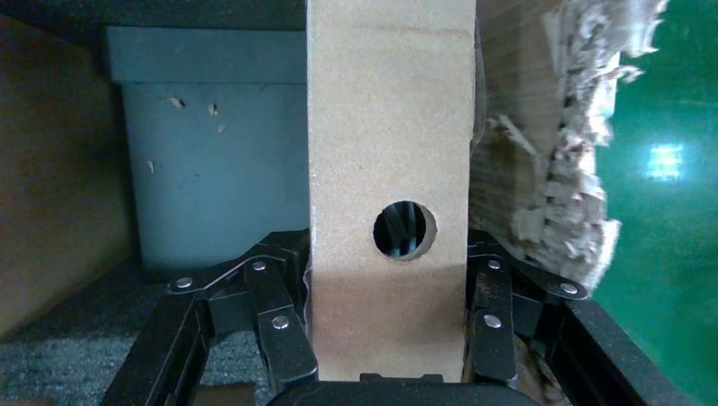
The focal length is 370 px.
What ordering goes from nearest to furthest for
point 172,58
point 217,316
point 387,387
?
1. point 387,387
2. point 217,316
3. point 172,58

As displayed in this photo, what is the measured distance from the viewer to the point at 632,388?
7.6 centimetres

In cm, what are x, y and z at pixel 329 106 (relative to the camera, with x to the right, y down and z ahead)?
(-1.0, -3.1, 11.3)

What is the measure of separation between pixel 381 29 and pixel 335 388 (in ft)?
0.32

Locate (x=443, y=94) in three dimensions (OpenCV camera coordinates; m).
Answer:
(0.026, -0.035, 0.115)

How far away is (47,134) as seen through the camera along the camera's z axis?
0.27m

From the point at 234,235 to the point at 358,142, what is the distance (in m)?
0.26

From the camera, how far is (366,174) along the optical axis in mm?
117

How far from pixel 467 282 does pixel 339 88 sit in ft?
0.25

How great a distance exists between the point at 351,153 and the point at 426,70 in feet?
0.11

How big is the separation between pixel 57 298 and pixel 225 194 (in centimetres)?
14.6

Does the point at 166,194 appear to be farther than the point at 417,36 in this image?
Yes

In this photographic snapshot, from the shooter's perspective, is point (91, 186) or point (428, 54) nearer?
point (428, 54)

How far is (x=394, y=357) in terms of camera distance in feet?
0.41

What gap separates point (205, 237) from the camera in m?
0.34

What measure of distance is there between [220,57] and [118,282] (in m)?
0.22

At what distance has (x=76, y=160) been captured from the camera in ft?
0.97

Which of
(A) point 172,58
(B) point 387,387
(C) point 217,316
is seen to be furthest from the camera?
(A) point 172,58

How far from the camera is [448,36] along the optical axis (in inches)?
4.45

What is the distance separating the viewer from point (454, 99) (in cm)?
11.6

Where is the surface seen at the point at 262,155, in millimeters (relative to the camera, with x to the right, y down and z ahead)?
(-87, -46, 325)

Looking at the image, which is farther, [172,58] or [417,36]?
[172,58]

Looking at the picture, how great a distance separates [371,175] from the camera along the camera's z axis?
4.60 inches
